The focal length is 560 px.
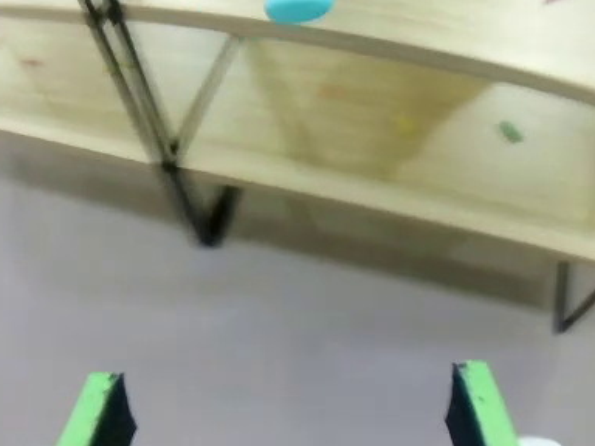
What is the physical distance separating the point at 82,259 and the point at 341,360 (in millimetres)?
315

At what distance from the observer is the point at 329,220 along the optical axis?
0.64 metres

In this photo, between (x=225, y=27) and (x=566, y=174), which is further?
(x=566, y=174)

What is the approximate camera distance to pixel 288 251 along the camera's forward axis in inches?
24.45

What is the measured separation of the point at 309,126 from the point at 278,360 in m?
0.24

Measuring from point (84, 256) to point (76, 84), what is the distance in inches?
8.28

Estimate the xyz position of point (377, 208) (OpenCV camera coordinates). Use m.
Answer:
(0.063, -0.012, 0.438)

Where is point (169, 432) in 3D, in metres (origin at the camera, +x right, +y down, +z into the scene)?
(-0.129, 0.213, 0.534)

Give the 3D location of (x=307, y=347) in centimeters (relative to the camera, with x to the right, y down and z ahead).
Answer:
(1.1, 12.8, 56.8)

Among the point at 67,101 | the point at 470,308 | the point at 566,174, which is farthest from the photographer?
the point at 470,308

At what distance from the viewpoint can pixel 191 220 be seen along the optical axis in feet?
1.90

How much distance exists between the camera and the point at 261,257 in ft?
2.03

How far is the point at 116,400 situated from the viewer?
0.395ft

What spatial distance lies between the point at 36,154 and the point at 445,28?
58.0 centimetres

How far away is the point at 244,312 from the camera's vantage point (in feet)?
1.94

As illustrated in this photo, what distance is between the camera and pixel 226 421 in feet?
1.76

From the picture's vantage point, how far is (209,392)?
55.2 centimetres

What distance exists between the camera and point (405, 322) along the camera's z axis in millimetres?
575

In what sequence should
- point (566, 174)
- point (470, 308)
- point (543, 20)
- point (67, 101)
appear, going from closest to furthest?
point (543, 20)
point (566, 174)
point (67, 101)
point (470, 308)

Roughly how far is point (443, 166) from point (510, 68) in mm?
164

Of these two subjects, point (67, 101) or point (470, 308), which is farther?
point (470, 308)

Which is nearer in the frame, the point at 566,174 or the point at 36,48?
the point at 566,174

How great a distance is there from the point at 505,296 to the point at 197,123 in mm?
369
